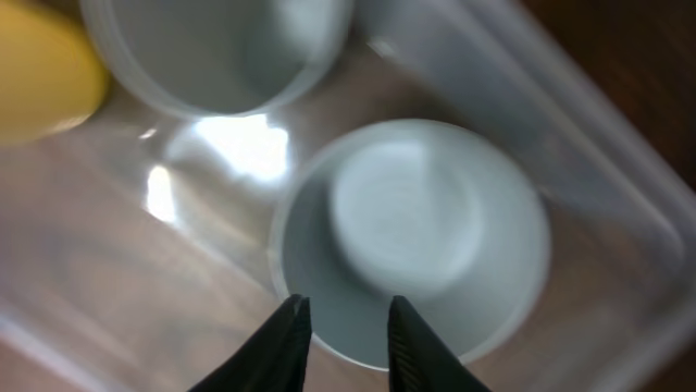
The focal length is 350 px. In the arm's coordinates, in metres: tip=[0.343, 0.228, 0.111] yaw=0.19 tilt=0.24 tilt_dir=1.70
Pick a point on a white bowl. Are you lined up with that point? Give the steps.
White bowl: pixel (211, 58)
Going straight down, the gripper lands at: (343, 214)
Offset right in the image ~ -0.073 m
Offset up in the image ~ 0.088 m
Image right, in the arm's axes = (cos(yaw), sin(yaw)) = (cos(0.19), sin(0.19)) = (0.982, 0.189)
Image up, in the arm's axes = (-sin(yaw), cos(yaw)) = (-0.189, 0.982)
Move = offset right * image right + offset up * image up = -0.073 * (0.982, 0.189) + 0.088 * (-0.189, 0.982) = (-0.088, 0.073) m
Target = tip + move = (0.343, 0.228) + (-0.088, 0.073) = (0.255, 0.301) m
Length of the move = sqrt((-0.088)**2 + 0.073**2) = 0.114 m
Lined up (within 0.02 m)? 0.114 >= 0.02, so no
